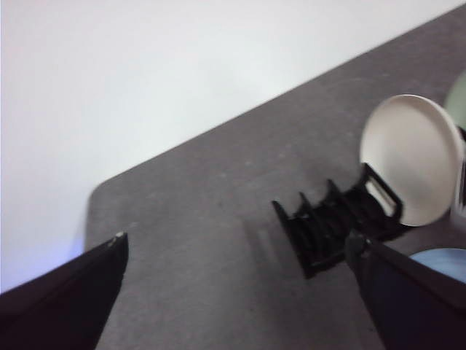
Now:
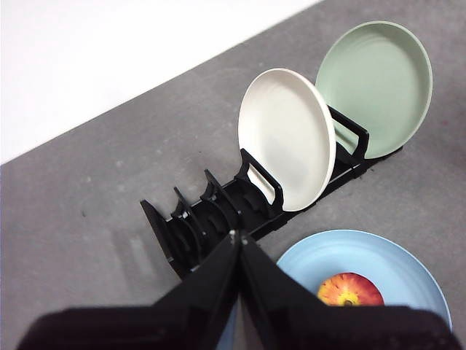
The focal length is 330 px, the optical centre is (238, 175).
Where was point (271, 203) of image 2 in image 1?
[388, 215]
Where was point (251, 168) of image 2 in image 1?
[372, 181]
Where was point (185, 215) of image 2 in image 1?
[306, 216]
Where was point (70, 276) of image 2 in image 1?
[211, 253]
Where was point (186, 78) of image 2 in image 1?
[309, 87]
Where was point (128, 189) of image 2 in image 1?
[256, 187]
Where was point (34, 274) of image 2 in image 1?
[184, 247]
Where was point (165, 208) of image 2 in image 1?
[288, 207]
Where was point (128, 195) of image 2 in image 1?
[256, 192]
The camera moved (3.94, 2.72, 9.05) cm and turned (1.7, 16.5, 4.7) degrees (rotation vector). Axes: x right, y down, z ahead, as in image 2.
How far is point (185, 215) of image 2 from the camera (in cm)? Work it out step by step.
In image 1: (306, 216)
Lens distortion: small
Corrected for the turn = (306, 216) rotated by (-1.7, -16.5, -4.7) degrees = (214, 223)
Shift in x = 214 - 185 = 29 px
Pixels from centre = 214 - 238 = -24 px
Depth = (focal length × move right - pixels from centre × move ahead) / shift = (330 × 3.94 - (-24) × 9.05) / 29 = (1300.2 - (-217.2)) / 29 = 1517.4 / 29 = 52.3 cm
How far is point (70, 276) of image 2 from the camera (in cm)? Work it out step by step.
In image 1: (211, 253)
Lens distortion: small
Corrected for the turn = (211, 253) rotated by (-1.7, -16.5, -4.7) degrees = (117, 275)
Shift in x = 117 - 70 = 47 px
Pixels from centre = 117 - 238 = -121 px
Depth = (focal length × move right - pixels from centre × move ahead) / shift = (330 × 3.94 - (-121) × 9.05) / 47 = (1300.2 - (-1095.05)) / 47 = 2395.25 / 47 = 51.0 cm
